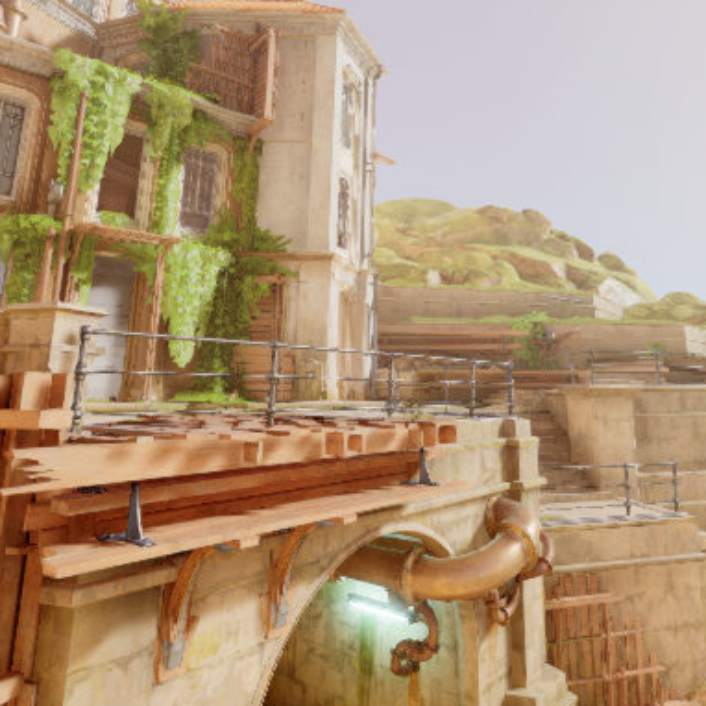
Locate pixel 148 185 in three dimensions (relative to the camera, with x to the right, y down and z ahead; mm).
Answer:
(-5890, -4977, 17532)

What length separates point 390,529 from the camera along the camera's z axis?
7.89m

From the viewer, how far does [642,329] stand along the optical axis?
22.3m

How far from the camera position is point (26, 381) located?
16.5 feet

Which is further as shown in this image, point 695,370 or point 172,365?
point 695,370

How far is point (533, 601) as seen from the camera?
396 inches

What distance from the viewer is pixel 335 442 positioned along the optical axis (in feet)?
19.7

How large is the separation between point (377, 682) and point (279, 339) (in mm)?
10358

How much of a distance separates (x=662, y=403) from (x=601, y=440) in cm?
255

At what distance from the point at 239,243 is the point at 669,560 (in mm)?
14197

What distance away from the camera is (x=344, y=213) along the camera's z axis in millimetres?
20889

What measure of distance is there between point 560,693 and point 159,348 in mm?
12832

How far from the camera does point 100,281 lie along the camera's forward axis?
55.4ft

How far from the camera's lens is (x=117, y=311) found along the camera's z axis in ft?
56.2

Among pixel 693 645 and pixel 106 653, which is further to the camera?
pixel 693 645

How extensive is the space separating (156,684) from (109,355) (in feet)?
41.3

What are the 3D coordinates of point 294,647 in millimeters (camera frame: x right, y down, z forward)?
(-949, 5207, 11938)

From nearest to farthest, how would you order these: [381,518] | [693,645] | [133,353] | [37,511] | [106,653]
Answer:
[37,511] < [106,653] < [381,518] < [693,645] < [133,353]

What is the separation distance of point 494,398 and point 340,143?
10.3 meters

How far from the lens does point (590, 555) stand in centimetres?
1108

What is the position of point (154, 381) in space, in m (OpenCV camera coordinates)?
(-5.37, 0.63, 17.45)

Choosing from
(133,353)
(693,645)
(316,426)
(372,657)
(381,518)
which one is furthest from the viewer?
(133,353)

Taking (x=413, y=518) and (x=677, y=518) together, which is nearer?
(x=413, y=518)
